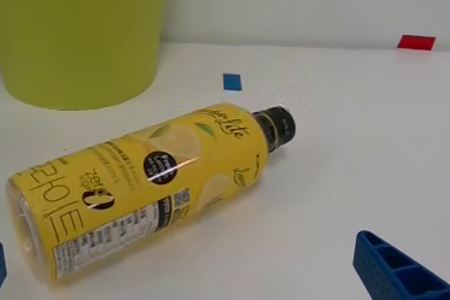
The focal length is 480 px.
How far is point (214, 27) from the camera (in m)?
0.58
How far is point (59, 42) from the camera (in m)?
0.40
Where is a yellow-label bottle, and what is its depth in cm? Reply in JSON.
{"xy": [68, 215], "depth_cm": 24.6}
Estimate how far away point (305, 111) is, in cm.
45.7
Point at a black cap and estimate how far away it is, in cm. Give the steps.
Pixel: (278, 127)
Opposite edges: (270, 108), (284, 143)
Size in the image = √((284 − 270)² + (143 − 108)²) = 38 px
Physical size ≈ 2.8 cm
Distance = focal length × physical size ÷ size in the image = 480 × 2.8 ÷ 38 = 35.4 cm
